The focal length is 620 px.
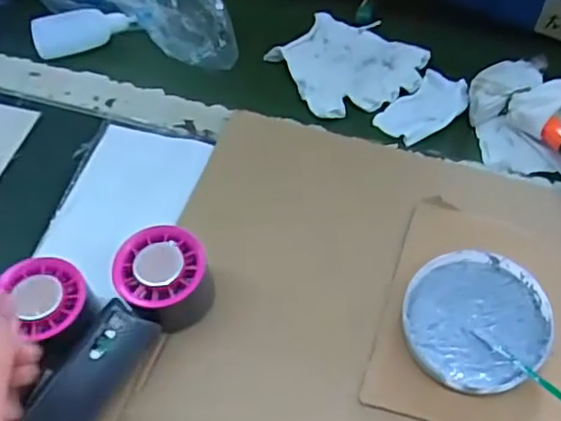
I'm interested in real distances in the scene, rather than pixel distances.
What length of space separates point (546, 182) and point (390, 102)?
155mm

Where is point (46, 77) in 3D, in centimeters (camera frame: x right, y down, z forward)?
(-20.4, -11.7, 58.1)

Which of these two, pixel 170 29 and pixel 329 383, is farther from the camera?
pixel 170 29

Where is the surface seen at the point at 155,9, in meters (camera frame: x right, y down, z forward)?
(-0.115, -0.189, 0.607)

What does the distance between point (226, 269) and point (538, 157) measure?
28.4 cm

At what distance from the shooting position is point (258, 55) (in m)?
0.59

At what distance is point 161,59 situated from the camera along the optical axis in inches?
23.46

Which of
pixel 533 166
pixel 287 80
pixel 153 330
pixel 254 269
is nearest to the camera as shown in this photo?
pixel 153 330

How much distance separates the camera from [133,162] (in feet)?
1.71

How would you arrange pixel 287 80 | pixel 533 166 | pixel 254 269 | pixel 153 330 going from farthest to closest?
1. pixel 287 80
2. pixel 533 166
3. pixel 254 269
4. pixel 153 330

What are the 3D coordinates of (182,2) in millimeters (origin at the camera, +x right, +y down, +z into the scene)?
(-90, -197, 608)

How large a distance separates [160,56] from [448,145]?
0.28m

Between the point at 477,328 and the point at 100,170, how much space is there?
0.32 m

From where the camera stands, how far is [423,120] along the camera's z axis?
1.754 feet

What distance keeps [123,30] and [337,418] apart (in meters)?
0.41

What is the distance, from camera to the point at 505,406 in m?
0.38

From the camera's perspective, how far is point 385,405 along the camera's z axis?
1.295ft

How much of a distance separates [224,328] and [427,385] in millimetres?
145

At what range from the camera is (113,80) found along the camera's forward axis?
0.58m

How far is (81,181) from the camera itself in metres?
0.51

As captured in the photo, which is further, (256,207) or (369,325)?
(256,207)

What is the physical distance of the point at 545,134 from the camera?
50.8cm

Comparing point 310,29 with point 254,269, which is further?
point 310,29
